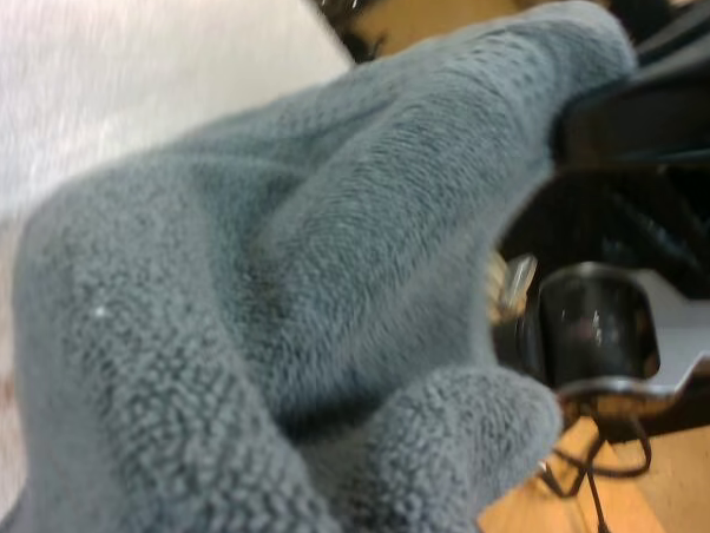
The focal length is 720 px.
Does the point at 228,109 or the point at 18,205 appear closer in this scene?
the point at 18,205

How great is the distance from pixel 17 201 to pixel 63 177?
29mm

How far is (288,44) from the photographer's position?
536 millimetres

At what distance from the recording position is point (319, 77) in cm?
55.0

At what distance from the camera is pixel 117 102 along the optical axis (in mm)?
417

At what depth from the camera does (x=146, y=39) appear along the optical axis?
44.7cm

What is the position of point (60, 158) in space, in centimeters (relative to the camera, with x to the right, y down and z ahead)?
(-15.3, -5.6, 38.2)

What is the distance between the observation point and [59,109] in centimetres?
39.0

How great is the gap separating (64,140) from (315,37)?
0.240 metres

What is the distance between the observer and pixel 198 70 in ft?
1.534

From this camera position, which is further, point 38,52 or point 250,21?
point 250,21

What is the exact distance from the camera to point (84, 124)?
39.8cm

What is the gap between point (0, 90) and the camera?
0.371 meters

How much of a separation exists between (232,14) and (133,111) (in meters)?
0.126

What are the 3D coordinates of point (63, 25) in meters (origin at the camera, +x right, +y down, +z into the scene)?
(-0.162, -0.134, 0.409)
